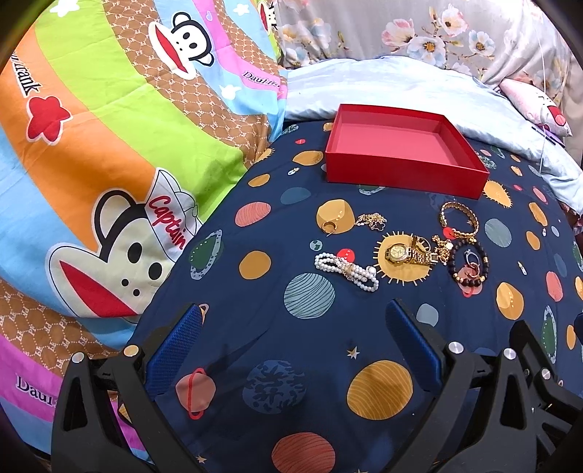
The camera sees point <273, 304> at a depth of 20.2 centimetres.
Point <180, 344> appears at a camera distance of 8.4 centimetres.
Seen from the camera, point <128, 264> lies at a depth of 21.3 centimetres.
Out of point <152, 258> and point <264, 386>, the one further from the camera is point <152, 258>.
